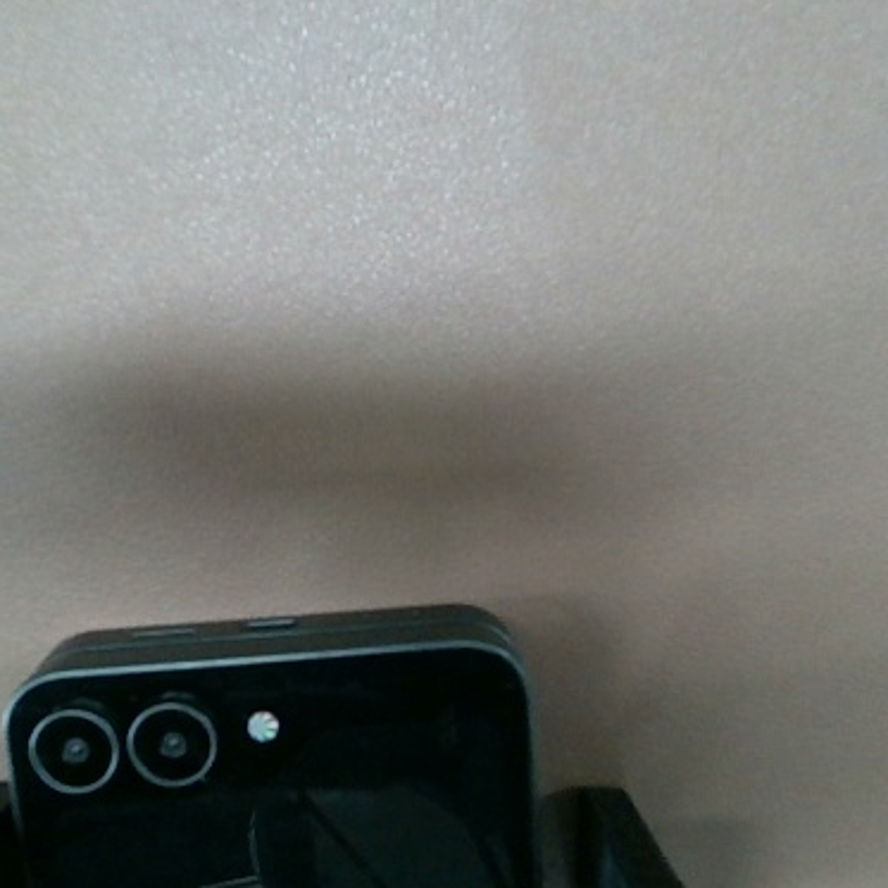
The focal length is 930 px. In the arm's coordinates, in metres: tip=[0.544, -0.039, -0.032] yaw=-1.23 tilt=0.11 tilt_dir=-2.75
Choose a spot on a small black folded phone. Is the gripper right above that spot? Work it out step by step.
Small black folded phone: pixel (277, 815)
Spot straight below the gripper: (304, 802)
Offset right in the picture: about -0.001 m
Offset up in the picture: about 0.022 m
Picture right, in the arm's axes = (cos(yaw), sin(yaw)) = (cos(-1.23), sin(-1.23)) = (0.334, -0.942)
Picture up, in the arm's axes = (-sin(yaw), cos(yaw)) = (0.942, 0.334)
Move = offset right * picture right + offset up * picture up = -0.001 * (0.334, -0.942) + 0.022 * (0.942, 0.334) = (0.020, 0.008) m
Target = tip + move = (0.544, -0.039) + (0.020, 0.008) = (0.564, -0.031) m
Distance to move = sqrt(0.020^2 + 0.008^2) = 0.022 m
Lined up (within 0.02 m)? 0.022 >= 0.02, so no
